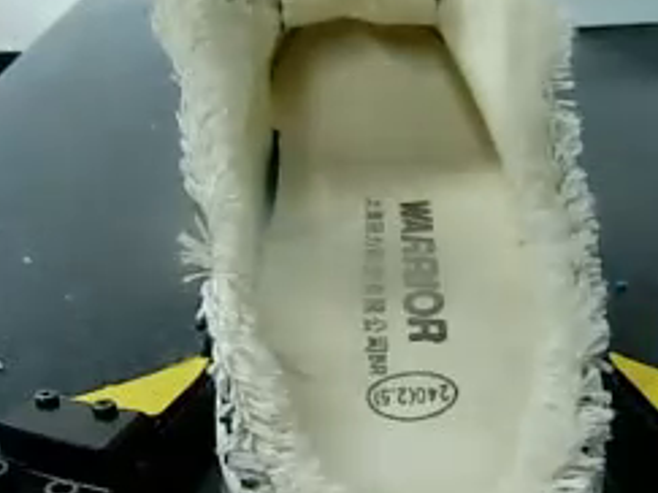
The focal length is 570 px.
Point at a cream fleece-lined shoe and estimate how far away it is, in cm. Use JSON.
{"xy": [361, 31], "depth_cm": 19.5}
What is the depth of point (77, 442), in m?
0.063
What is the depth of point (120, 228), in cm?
18.1
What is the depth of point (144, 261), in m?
0.168
